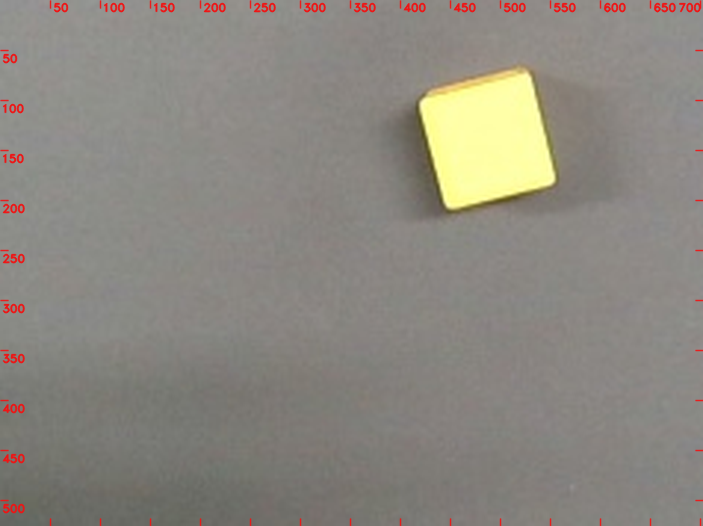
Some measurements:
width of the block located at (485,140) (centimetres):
5.4
